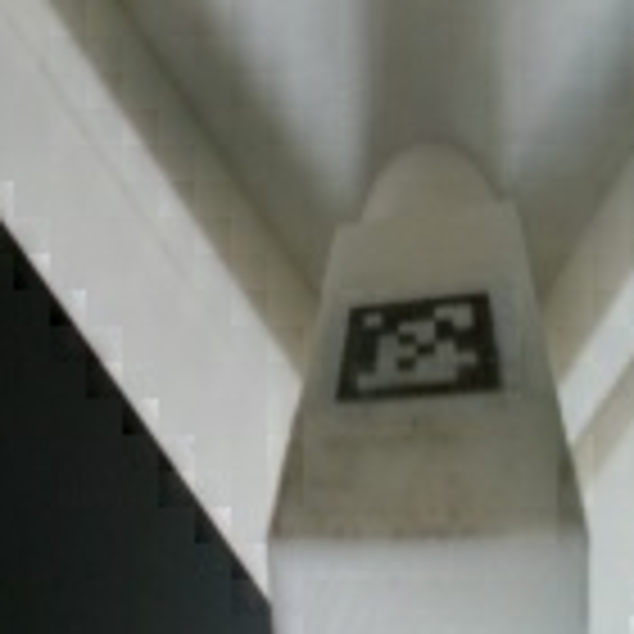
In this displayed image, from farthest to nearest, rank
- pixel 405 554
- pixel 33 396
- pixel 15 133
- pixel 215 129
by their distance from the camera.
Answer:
pixel 33 396 > pixel 215 129 > pixel 15 133 > pixel 405 554

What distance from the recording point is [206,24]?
0.501ft

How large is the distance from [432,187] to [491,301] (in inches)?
1.63

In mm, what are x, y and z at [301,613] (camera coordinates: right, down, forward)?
(-2, 17, 72)

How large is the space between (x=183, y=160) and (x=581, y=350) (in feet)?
0.254

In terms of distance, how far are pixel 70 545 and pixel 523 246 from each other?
0.129 m

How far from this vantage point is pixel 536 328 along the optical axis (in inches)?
3.75

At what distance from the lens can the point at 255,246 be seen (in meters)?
0.149

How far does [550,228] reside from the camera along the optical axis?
151mm

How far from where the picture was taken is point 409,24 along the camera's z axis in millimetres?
148

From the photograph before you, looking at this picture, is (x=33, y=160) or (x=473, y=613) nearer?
(x=473, y=613)

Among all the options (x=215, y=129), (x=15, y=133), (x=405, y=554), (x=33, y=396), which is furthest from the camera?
(x=33, y=396)

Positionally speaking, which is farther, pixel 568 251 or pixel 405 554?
pixel 568 251

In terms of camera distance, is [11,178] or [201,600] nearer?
[11,178]

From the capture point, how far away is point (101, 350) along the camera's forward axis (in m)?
0.141

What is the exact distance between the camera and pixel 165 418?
0.142 m

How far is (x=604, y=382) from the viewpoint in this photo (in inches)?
5.10

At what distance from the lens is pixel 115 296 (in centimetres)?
13.9

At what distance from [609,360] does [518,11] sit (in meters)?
0.043

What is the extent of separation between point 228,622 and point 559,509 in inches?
5.07

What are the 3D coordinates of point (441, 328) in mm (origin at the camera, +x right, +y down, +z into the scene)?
(17, 1, 99)

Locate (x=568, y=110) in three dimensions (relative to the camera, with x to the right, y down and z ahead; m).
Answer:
(0.050, -0.023, 0.147)
